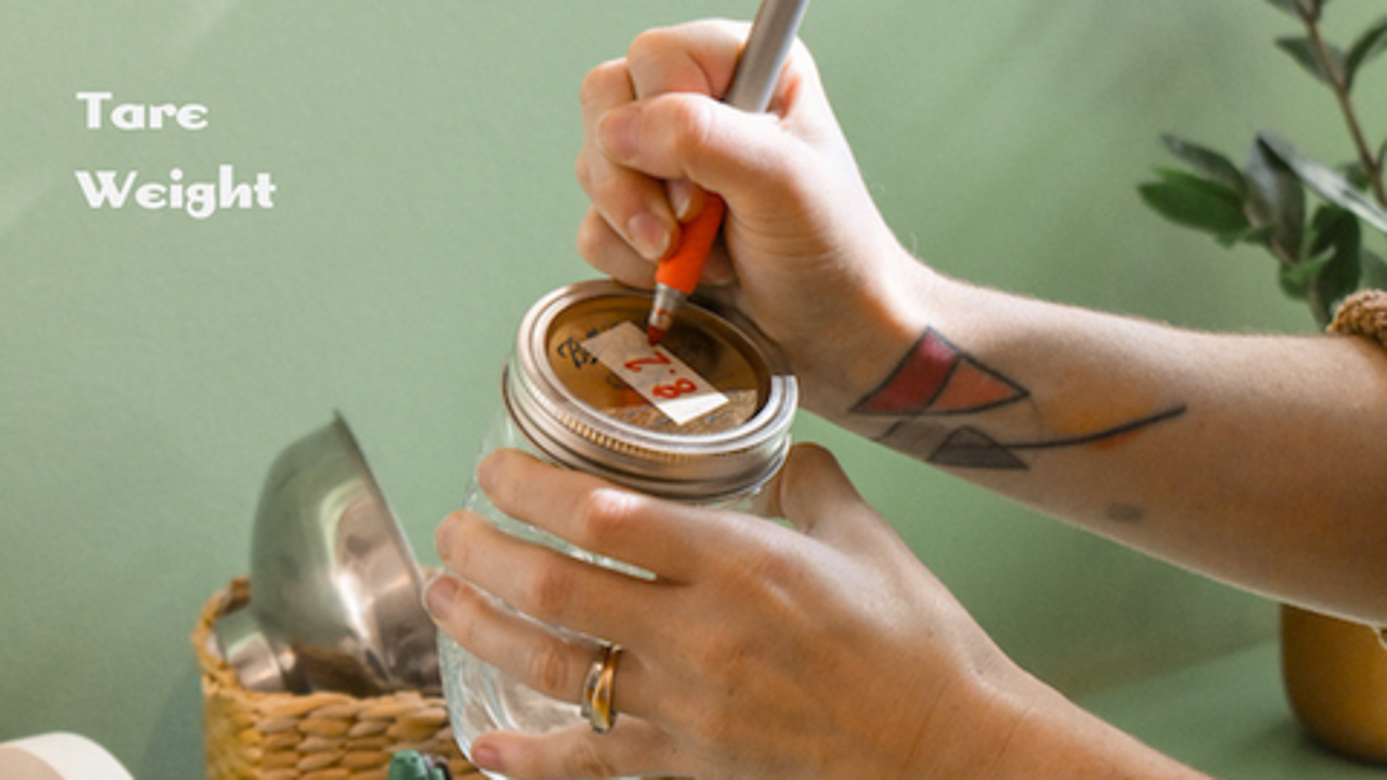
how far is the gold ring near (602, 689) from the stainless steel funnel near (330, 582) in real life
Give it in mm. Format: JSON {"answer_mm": 215}
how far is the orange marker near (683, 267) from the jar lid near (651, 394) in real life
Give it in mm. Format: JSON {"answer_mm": 55}
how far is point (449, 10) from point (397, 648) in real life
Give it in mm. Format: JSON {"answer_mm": 283}
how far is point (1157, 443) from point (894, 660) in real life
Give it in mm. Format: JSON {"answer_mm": 192}
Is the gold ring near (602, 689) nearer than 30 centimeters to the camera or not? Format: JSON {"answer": false}
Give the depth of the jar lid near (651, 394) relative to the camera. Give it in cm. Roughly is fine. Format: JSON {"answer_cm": 53}
